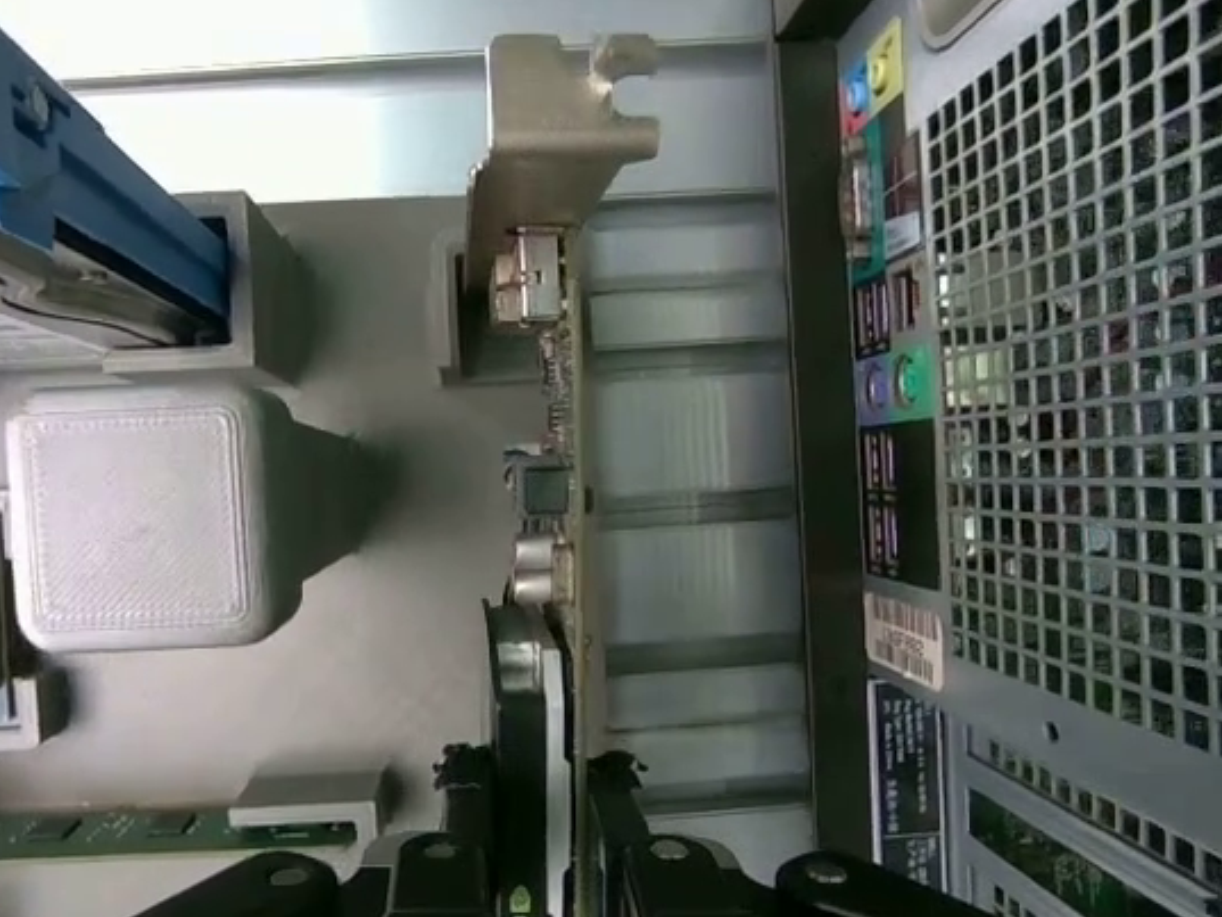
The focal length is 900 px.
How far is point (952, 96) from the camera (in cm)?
17.1
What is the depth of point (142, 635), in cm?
9.6
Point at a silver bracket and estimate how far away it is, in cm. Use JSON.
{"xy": [560, 144], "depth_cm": 12.1}
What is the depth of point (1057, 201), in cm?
14.7
